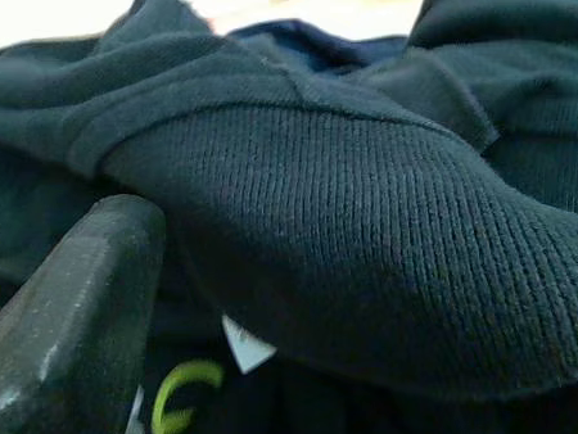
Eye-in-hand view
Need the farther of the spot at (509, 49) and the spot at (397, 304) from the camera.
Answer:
The spot at (509, 49).
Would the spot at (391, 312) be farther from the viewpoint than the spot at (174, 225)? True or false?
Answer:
False.
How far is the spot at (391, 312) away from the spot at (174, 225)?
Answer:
4.5 cm.
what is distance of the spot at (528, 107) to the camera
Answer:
11.3 cm.
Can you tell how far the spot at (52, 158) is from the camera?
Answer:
12.0 cm.
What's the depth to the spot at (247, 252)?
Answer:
8.6 cm.
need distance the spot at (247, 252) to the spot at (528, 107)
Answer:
7.2 cm.
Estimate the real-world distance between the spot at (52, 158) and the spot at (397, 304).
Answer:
9.0 cm.
